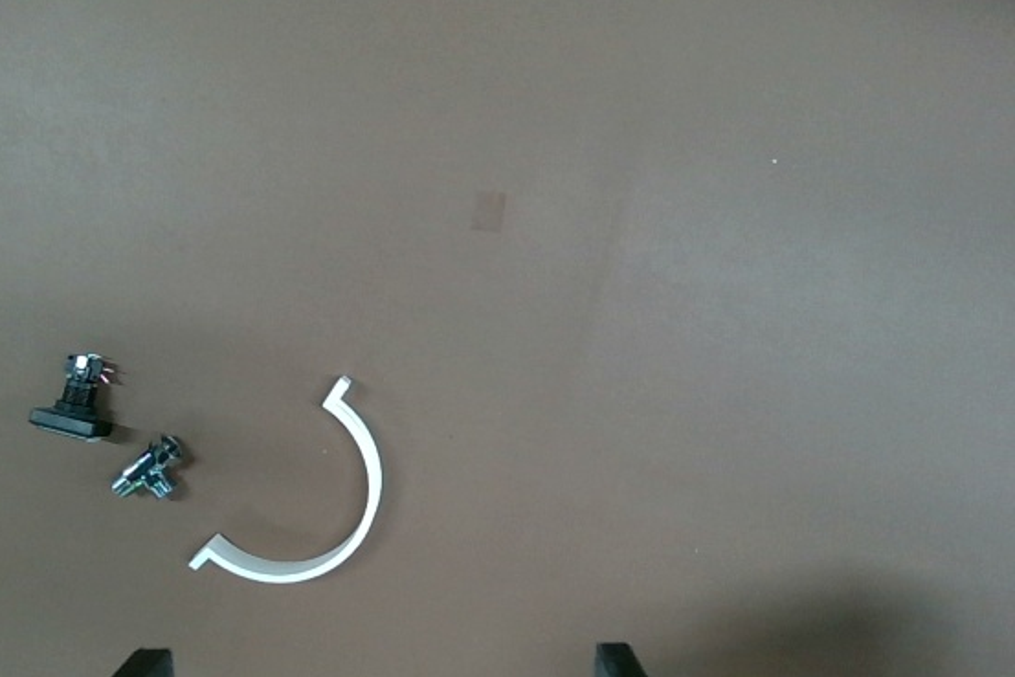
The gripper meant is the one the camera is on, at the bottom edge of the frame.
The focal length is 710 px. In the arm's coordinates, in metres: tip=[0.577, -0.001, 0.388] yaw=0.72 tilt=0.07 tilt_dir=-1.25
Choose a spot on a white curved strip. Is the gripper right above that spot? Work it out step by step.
White curved strip: at (221, 551)
Where the gripper would land: (434, 394)
Gap right in the picture ≈ -0.173 m
Gap up in the picture ≈ -0.123 m
Picture right, in the arm's axes = (cos(yaw), sin(yaw)) = (cos(0.72), sin(0.72)) = (0.752, 0.659)
Picture up, in the arm's axes = (-sin(yaw), cos(yaw)) = (-0.659, 0.752)
Move = gap right × picture right + gap up × picture up = -0.173 × (0.752, 0.659) + (-0.123) × (-0.659, 0.752) = (-0.049, -0.207) m
Goal = tip + move = (0.577, -0.001) + (-0.049, -0.207) = (0.528, -0.208) m
Length of the move = √((-0.049)² + (-0.207)²) = 0.213 m
Lined up (within 0.02 m)? 0.213 ≥ 0.02, so no
